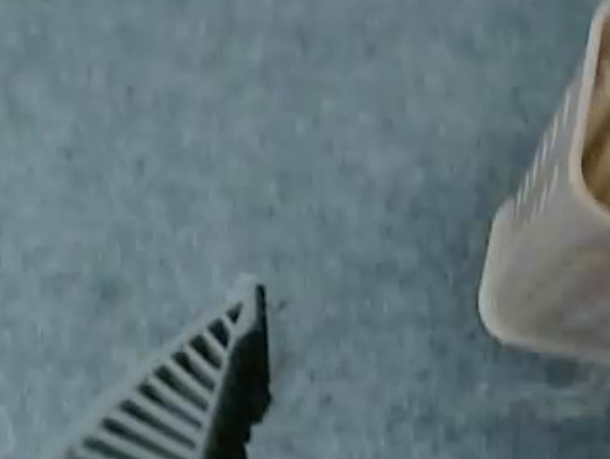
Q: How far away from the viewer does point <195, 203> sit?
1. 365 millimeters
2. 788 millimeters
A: 1
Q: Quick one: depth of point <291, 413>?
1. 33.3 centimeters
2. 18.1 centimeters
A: 1
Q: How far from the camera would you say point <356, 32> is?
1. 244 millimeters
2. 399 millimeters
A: 2
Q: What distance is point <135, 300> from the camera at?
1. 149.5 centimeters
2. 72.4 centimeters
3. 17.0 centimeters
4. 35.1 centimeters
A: 4
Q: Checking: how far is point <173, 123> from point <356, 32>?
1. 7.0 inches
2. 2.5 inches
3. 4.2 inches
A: 3
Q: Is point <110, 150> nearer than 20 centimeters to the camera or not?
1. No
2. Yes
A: 1
